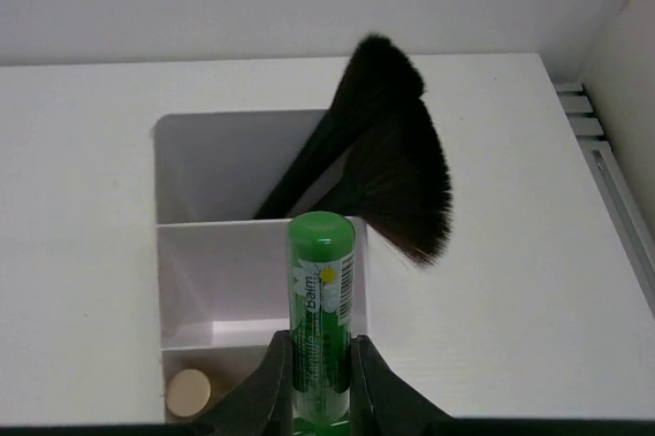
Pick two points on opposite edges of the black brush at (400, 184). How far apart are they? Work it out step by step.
Actual size ≈ 4.7 cm
Edges: (377, 230), (432, 124)
Size in pixels = √((432 - 377)² + (230 - 124)²) = 119 px
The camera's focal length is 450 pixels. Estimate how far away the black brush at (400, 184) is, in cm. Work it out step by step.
Distance from the camera = focal length × actual size / size in pixels = 450 × 4.7 / 119 = 17.8 cm
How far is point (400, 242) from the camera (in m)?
0.180
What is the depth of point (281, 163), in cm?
23.2
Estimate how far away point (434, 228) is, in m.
0.171
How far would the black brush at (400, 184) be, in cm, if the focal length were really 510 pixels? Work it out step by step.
Distance from the camera = focal length × actual size / size in pixels = 510 × 4.7 / 119 = 20.1 cm
